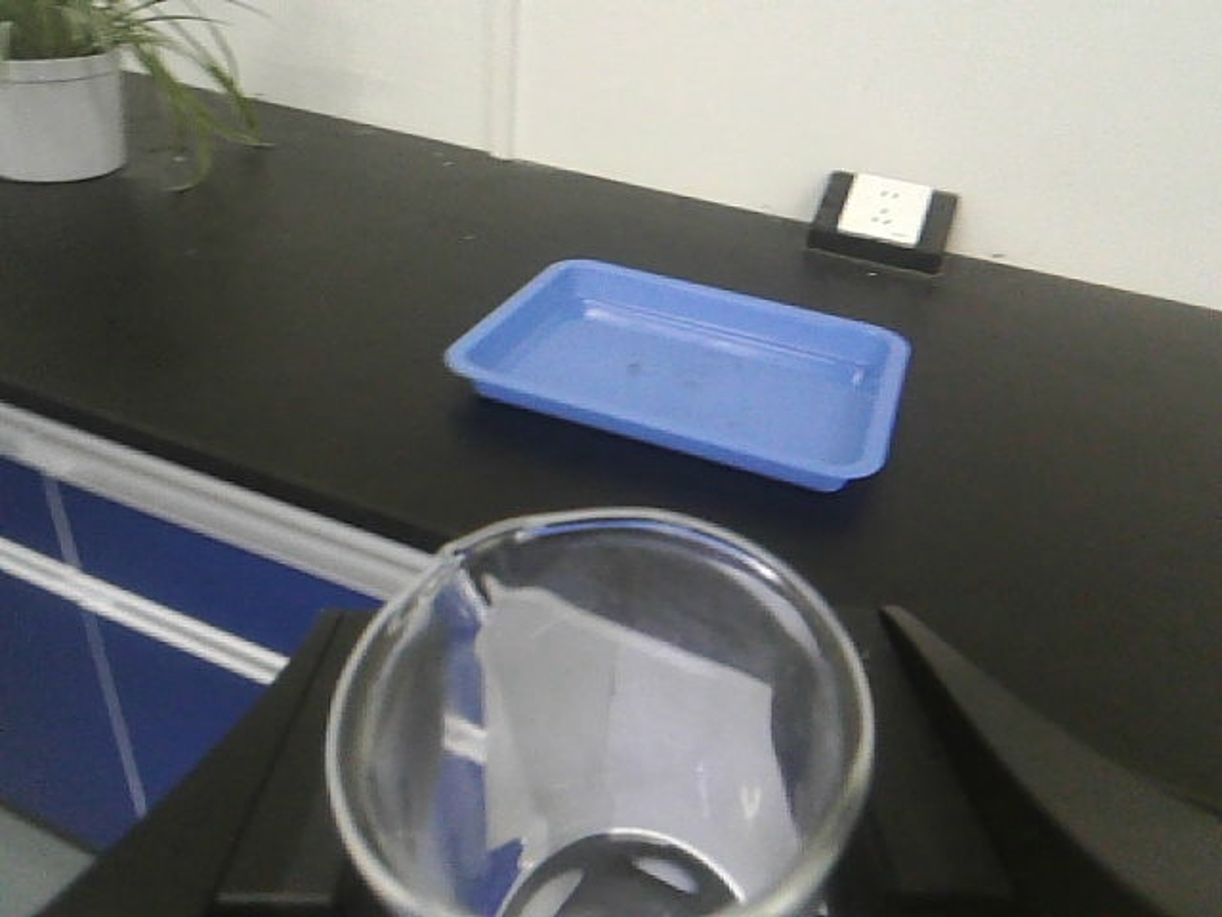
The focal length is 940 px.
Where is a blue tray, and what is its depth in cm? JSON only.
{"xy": [774, 390], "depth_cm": 77.6}
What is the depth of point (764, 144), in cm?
113.2
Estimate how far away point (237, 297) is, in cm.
82.6
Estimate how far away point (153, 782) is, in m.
0.952
